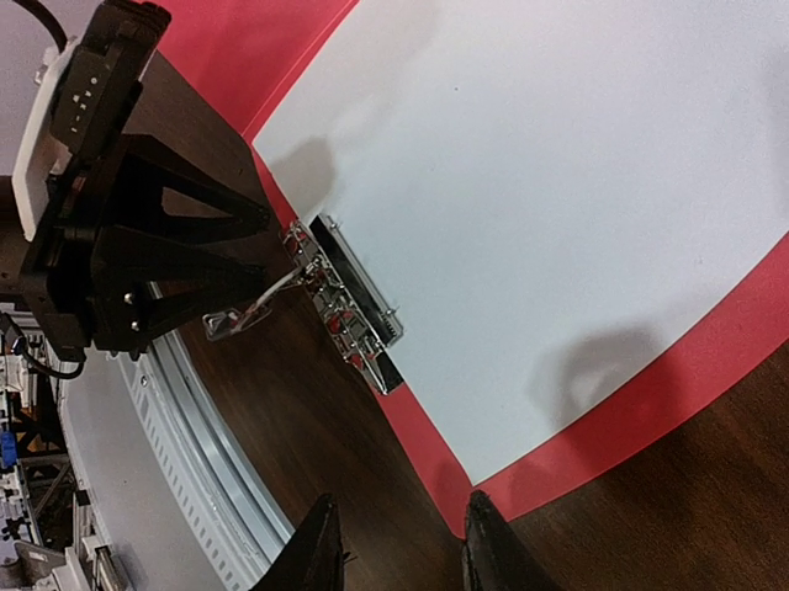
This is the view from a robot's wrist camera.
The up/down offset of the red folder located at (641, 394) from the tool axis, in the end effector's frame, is 7 mm up.
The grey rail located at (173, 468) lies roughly 321 mm from the fingertips.
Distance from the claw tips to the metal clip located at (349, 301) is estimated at 105 mm.
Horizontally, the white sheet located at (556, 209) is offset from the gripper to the right.
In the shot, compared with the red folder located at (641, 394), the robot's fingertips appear lower.
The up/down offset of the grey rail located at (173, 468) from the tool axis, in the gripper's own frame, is 189 mm down.
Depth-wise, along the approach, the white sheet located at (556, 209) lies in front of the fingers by 74 mm.
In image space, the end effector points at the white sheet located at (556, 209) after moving up.
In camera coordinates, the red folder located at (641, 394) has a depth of 119 mm.
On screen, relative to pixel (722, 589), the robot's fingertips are higher.
